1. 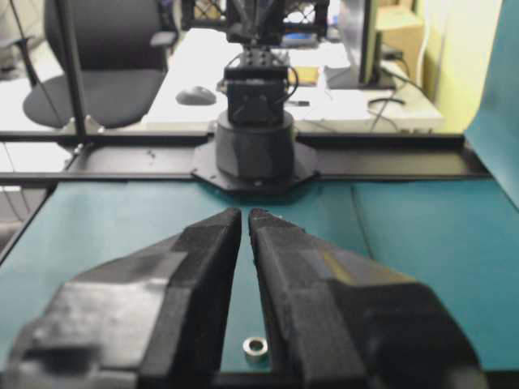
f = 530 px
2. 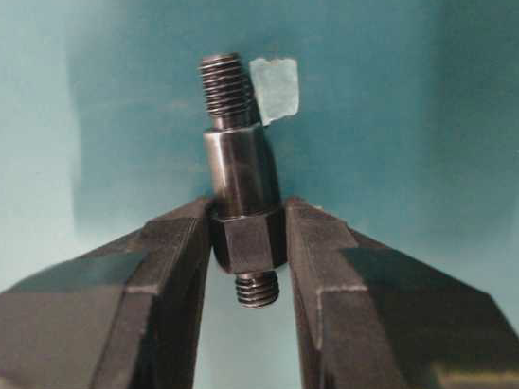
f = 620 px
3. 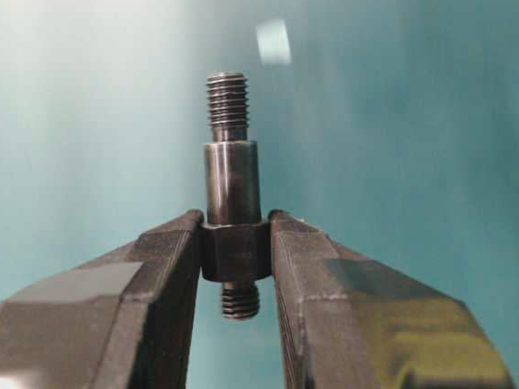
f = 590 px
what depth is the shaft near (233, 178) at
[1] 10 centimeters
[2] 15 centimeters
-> 2
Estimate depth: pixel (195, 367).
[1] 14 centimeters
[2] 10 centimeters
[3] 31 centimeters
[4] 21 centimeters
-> 4
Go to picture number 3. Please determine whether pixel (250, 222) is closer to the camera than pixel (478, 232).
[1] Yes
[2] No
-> 1
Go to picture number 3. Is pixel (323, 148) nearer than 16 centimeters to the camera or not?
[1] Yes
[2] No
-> 2
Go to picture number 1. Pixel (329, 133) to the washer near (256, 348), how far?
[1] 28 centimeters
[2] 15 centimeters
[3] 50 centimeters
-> 3
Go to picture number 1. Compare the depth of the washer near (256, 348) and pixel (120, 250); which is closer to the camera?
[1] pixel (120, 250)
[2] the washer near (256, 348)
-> 2
